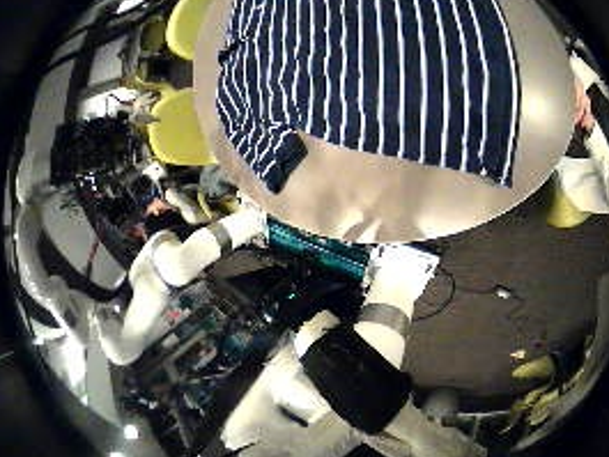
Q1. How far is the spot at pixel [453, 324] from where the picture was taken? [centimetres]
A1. approx. 99cm

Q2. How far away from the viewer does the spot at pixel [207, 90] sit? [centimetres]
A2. approx. 37cm

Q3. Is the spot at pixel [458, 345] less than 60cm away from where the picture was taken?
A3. no

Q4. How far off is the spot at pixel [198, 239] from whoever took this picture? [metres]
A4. approx. 0.42m

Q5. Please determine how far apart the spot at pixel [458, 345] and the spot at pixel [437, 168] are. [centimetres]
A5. approx. 188cm

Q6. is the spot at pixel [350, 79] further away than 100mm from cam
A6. yes

